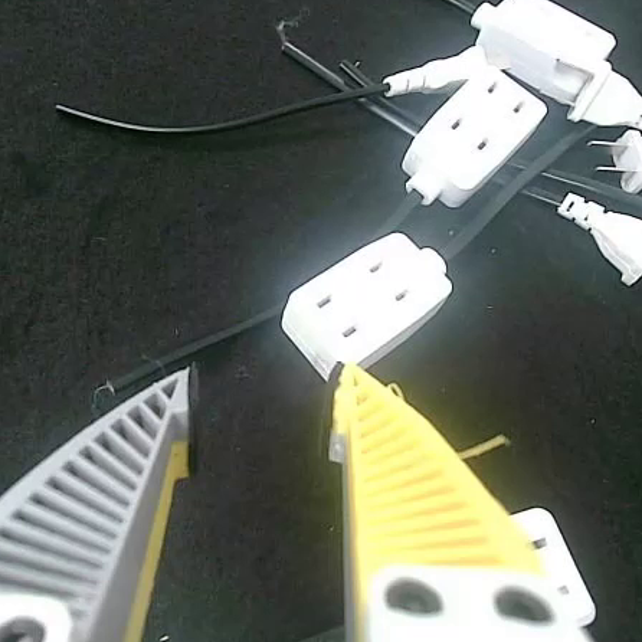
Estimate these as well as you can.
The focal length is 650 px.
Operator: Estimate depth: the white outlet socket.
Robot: 19.9 centimeters, roughly.
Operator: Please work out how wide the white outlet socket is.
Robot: Approximately 3.1 centimeters.
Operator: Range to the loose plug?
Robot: It's roughly 23.5 centimeters from the lens.
